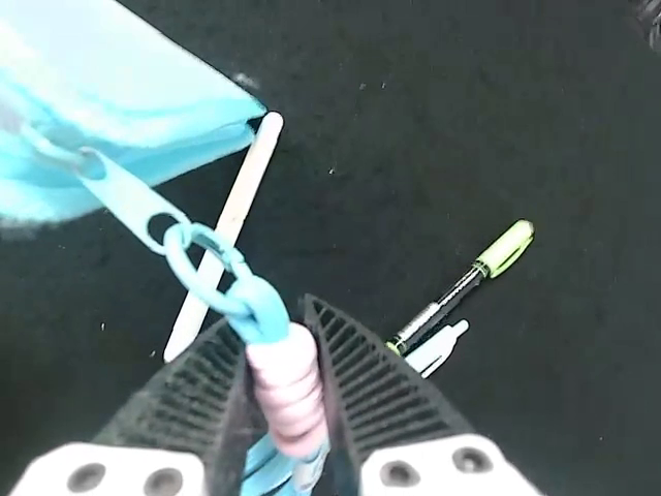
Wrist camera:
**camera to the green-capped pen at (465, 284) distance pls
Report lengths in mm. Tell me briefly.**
263 millimetres or so.

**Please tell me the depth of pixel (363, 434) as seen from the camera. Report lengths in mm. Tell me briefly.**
87 millimetres, roughly.

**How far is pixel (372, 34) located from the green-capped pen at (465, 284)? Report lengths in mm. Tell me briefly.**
161 millimetres or so.

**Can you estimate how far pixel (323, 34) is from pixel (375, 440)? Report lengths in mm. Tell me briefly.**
Looks like 253 millimetres.

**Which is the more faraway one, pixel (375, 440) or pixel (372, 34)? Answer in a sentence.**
Pixel (372, 34) sits farther back.

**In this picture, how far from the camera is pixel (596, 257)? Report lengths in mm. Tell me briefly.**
Roughly 286 millimetres from the viewpoint.

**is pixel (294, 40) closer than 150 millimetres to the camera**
Nope

